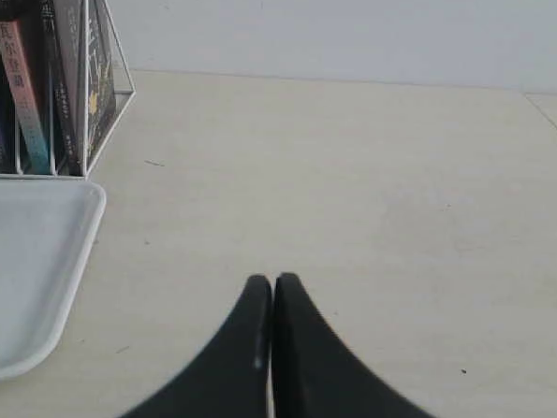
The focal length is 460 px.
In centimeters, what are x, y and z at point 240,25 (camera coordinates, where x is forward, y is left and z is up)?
(61.4, 5.2, 24.8)

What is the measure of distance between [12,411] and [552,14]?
2.360ft

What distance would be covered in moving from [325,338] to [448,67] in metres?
0.653

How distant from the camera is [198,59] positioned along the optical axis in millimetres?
643

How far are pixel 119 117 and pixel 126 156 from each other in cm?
8.5

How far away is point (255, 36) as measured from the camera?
62.4cm

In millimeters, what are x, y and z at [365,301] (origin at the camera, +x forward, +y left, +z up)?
(346, -64, -68)

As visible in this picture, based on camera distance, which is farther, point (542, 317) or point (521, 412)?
point (542, 317)

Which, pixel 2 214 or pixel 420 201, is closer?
pixel 2 214

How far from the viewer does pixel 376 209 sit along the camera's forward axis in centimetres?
43.2

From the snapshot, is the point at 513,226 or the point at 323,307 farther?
the point at 513,226

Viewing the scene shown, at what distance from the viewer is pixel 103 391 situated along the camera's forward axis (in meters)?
0.280

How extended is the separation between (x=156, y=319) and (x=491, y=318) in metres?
0.239

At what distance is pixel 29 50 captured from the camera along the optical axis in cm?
37.0

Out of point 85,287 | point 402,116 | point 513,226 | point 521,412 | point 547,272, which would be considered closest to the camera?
point 521,412

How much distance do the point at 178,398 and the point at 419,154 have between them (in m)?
0.488

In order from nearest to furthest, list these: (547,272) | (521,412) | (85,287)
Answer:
(521,412) < (85,287) < (547,272)

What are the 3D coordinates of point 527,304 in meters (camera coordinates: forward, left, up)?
(0.355, -0.187, -0.071)

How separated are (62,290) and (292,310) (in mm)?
284

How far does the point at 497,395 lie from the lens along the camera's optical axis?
0.295 meters

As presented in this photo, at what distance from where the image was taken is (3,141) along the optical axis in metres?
0.418

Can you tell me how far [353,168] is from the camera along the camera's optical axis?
1.584 ft

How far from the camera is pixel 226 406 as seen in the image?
0.065 m
